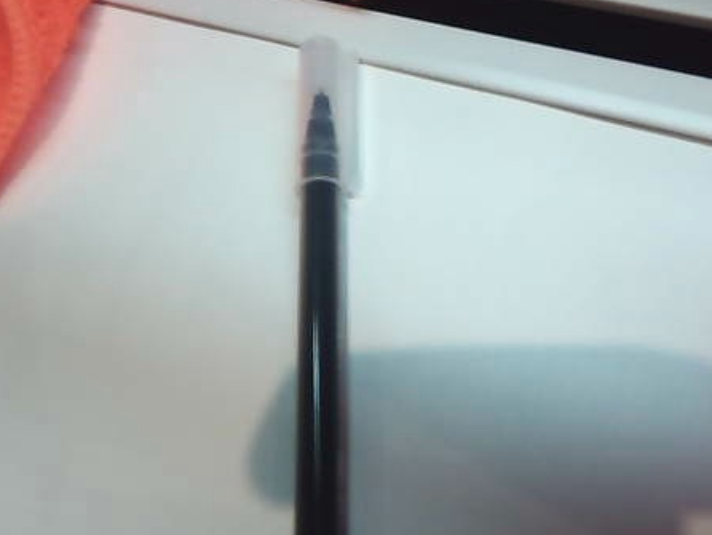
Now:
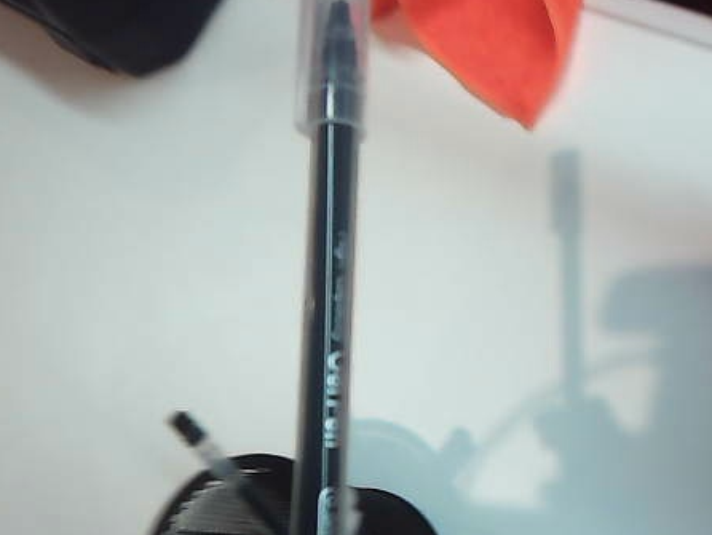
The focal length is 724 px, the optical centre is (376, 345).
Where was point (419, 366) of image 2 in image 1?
out of view
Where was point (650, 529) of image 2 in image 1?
out of view
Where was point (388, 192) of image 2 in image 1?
out of view
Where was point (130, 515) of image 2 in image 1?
out of view
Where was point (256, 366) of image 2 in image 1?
out of view
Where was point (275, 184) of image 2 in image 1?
out of view
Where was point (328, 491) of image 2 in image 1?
out of view
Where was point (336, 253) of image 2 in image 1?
out of view
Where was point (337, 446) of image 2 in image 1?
out of view
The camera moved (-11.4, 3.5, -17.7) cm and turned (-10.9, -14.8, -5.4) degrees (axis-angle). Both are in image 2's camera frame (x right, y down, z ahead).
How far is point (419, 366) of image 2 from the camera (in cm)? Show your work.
Same point in image 1: out of view, so can't triangulate
Estimated depth ≈ 34.3 cm
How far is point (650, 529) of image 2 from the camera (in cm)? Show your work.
Same point in image 1: out of view, so can't triangulate
Estimated depth ≈ 28.8 cm
